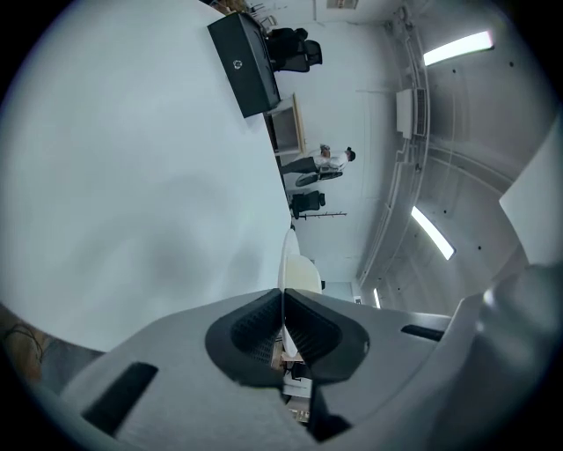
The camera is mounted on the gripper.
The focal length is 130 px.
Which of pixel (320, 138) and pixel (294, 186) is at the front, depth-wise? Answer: Pixel (320, 138).
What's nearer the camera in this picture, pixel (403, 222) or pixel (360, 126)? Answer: Should be pixel (360, 126).
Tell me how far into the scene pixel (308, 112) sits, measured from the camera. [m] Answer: 2.33 m or so.
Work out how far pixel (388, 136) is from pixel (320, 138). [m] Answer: Looks like 1.62 m.
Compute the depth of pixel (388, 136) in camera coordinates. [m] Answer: It's about 2.23 m away.
